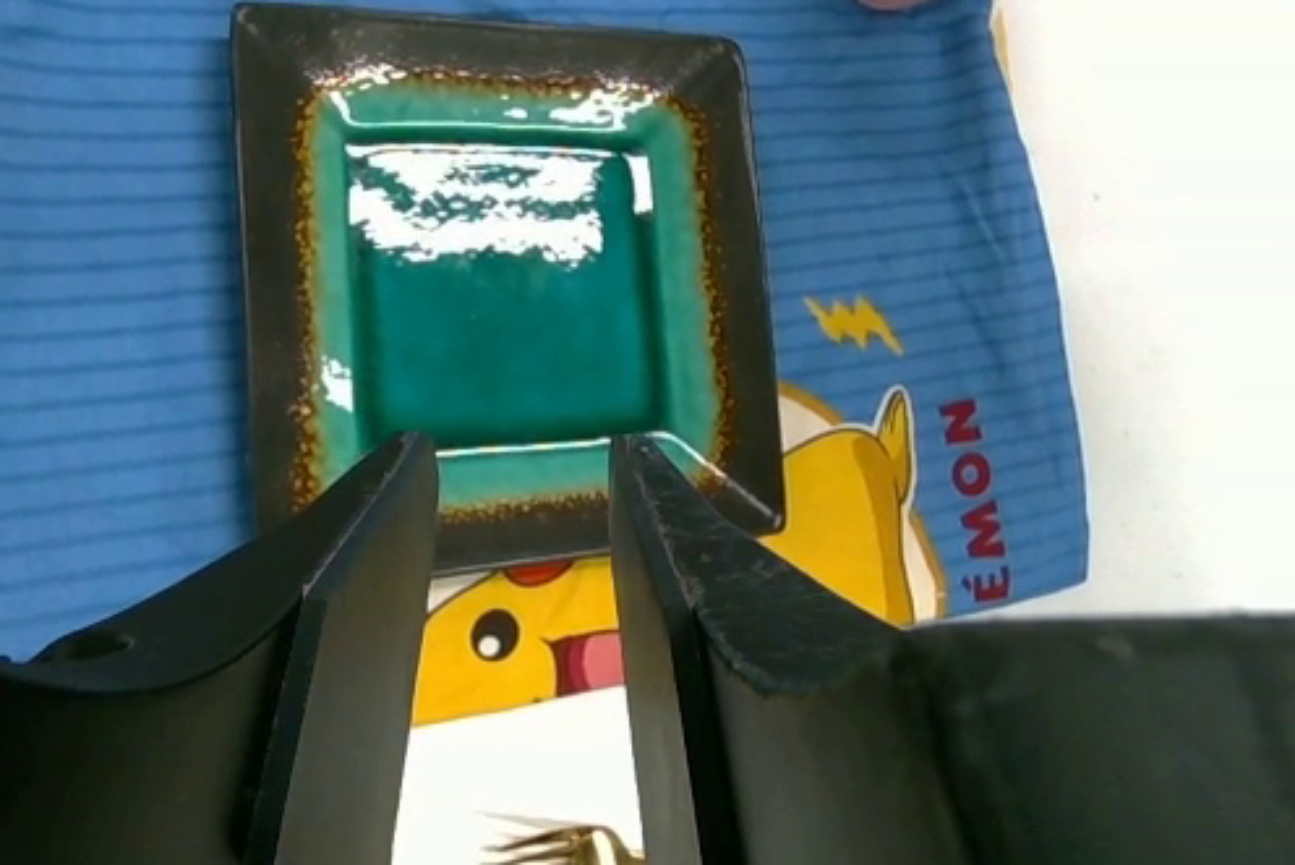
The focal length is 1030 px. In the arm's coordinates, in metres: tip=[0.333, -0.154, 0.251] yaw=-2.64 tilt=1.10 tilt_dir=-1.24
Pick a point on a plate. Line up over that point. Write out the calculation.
Plate: pixel (505, 236)
Where the gripper would land: (328, 497)
Error right in the image ≈ 0.063 m
Error up in the image ≈ 0.100 m
Image right, in the arm's axes = (cos(yaw), sin(yaw)) = (cos(-2.64), sin(-2.64)) = (-0.877, -0.481)
Image up, in the arm's axes = (-sin(yaw), cos(yaw)) = (0.481, -0.877)
Move = error right × image right + error up × image up = 0.063 × (-0.877, -0.481) + 0.100 × (0.481, -0.877) = (-0.007, -0.118) m
New position = tip + move = (0.333, -0.154) + (-0.007, -0.118) = (0.326, -0.272) m
Length of the move = √((-0.007)² + (-0.118)²) = 0.118 m
Lined up before moving (within 0.02 m)? 0.118 ≥ 0.02, so no
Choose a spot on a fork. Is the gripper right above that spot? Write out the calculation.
Fork: pixel (580, 855)
Where the gripper would land: (328, 497)
Error right in the image ≈ 0.100 m
Error up in the image ≈ -0.134 m
Image right, in the arm's axes = (cos(yaw), sin(yaw)) = (cos(-2.64), sin(-2.64)) = (-0.877, -0.481)
Image up, in the arm's axes = (-sin(yaw), cos(yaw)) = (0.481, -0.877)
Move = error right × image right + error up × image up = 0.100 × (-0.877, -0.481) + (-0.134) × (0.481, -0.877) = (-0.152, 0.069) m
New position = tip + move = (0.333, -0.154) + (-0.152, 0.069) = (0.181, -0.085) m
Length of the move = √((-0.152)² + 0.069²) = 0.167 m
Lined up (within 0.02 m)? 0.167 ≥ 0.02, so no
